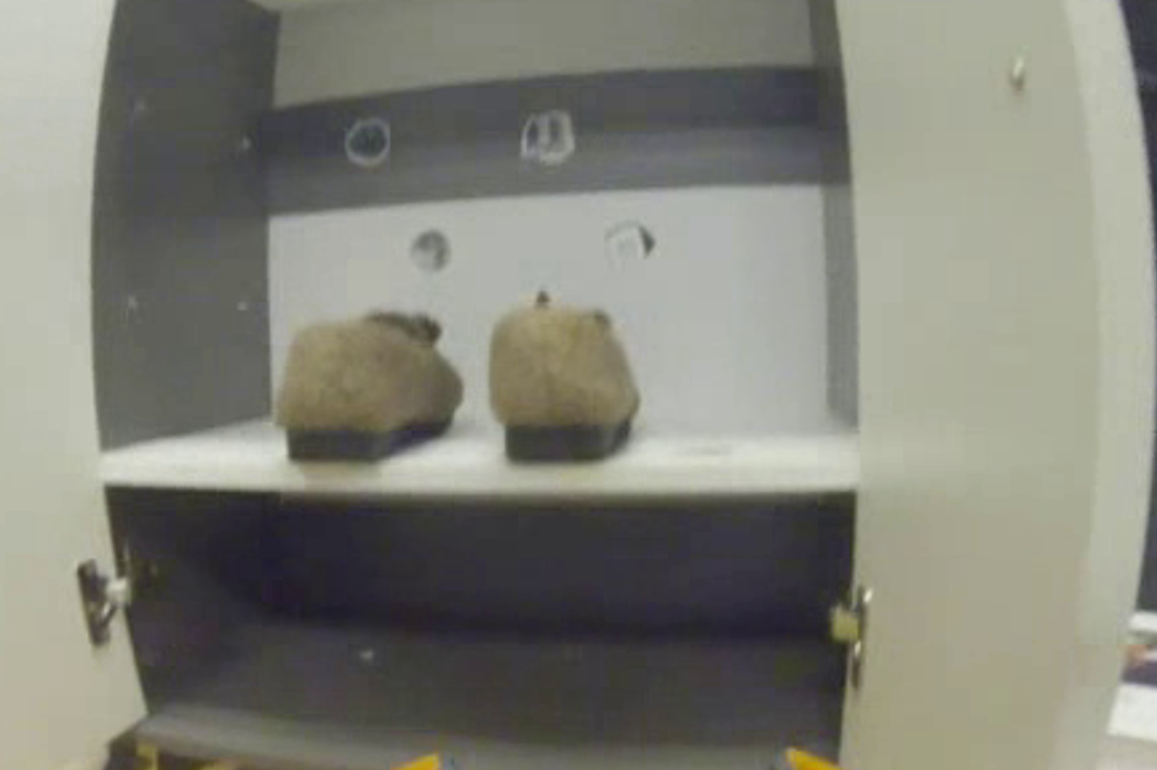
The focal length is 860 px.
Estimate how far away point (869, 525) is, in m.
0.392
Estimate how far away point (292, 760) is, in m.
0.462
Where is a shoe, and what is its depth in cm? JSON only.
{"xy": [562, 386], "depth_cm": 40.5}
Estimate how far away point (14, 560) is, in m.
0.395
